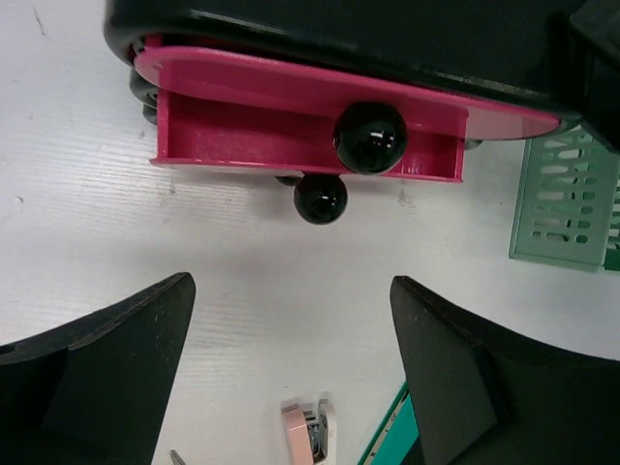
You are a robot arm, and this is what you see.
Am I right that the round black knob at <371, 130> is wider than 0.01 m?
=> yes
